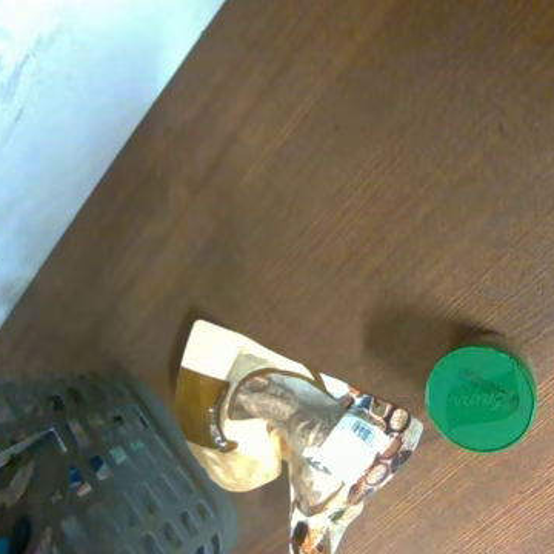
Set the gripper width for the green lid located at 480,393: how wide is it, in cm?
Approximately 6.6 centimeters.
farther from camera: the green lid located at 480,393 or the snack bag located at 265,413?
Farther: the snack bag
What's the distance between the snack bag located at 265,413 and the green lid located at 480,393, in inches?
Estimated: 7.4 inches.
